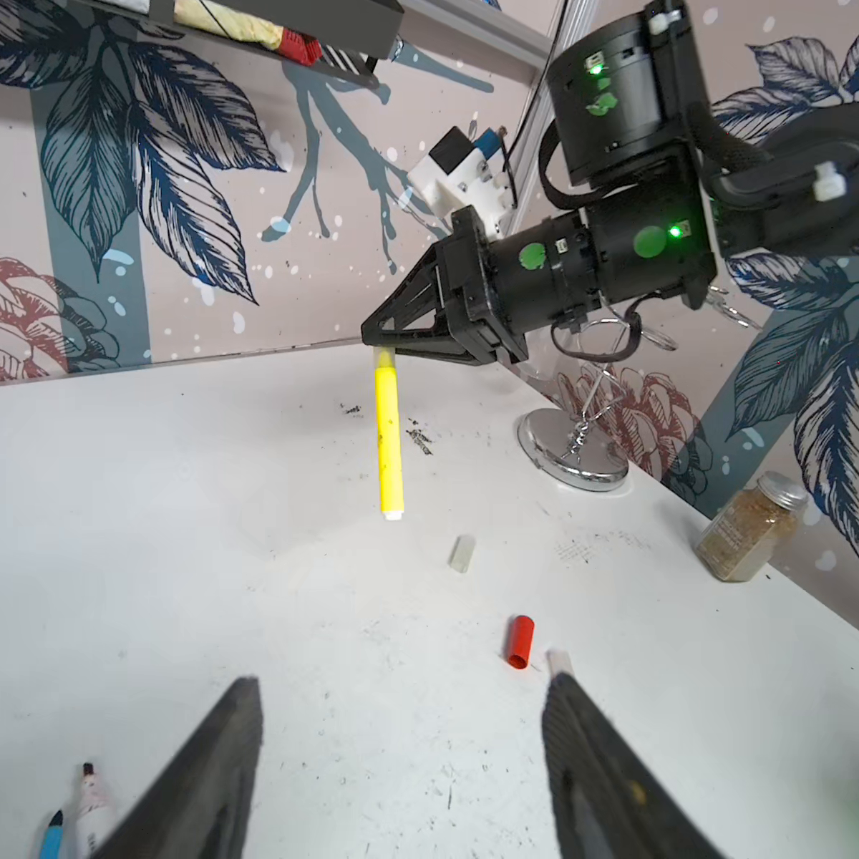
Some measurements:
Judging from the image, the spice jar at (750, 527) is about 121mm long.
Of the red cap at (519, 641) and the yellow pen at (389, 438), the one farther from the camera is the red cap.
